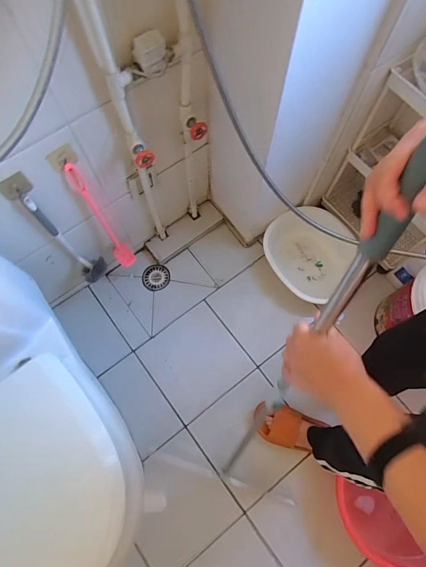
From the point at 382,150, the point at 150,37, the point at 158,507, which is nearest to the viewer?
the point at 150,37

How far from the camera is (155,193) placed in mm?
1079

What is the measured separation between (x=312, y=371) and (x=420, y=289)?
67.2 centimetres

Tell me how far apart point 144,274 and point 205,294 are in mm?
244

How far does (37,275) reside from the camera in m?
1.032

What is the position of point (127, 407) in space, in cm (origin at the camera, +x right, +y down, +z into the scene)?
(-27.7, 40.3, 110.4)

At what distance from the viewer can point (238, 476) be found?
3.364 feet

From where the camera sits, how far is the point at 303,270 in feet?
4.148

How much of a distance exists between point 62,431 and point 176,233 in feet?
2.524

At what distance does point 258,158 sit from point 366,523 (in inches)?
40.25

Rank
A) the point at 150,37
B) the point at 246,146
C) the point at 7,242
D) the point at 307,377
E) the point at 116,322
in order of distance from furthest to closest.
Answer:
the point at 116,322 → the point at 7,242 → the point at 246,146 → the point at 150,37 → the point at 307,377

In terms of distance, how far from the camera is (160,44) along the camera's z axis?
24.72 inches

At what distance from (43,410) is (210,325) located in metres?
0.613

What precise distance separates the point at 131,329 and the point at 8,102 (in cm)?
77.7

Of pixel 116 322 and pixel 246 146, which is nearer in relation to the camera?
pixel 246 146

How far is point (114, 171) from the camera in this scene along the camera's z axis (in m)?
0.882

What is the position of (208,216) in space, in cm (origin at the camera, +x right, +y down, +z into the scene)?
(-1.6, -25.8, 132.1)

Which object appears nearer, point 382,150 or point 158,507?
point 158,507

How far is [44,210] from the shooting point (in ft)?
2.865

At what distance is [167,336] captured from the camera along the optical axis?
47.73 inches

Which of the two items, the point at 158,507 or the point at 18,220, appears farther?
the point at 18,220

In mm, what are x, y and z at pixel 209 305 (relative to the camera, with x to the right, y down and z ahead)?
(-12, 80, 1235)

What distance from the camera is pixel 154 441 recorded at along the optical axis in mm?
1064
